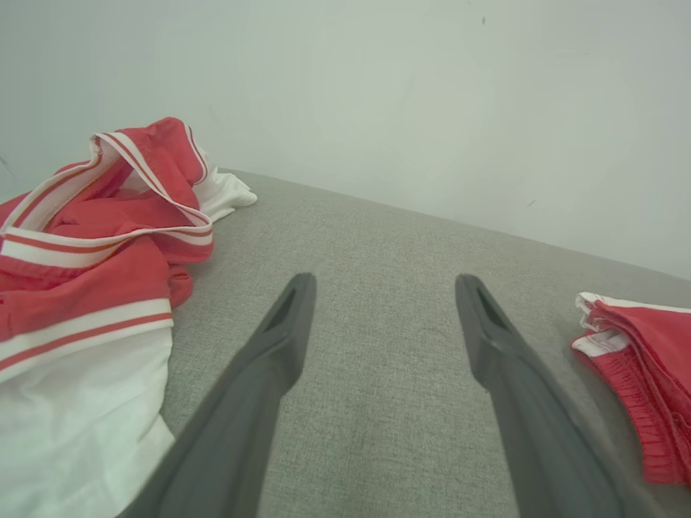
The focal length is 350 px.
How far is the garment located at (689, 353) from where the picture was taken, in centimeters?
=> 21.1 cm or so.
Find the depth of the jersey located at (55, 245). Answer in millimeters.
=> About 181 mm.
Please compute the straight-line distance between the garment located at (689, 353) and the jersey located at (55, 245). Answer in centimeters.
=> Close to 39.0 cm.
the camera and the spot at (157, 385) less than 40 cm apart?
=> Yes.
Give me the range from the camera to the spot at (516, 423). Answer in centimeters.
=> Estimated at 6.8 cm.
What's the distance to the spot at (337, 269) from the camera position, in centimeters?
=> It's 29.9 cm away.
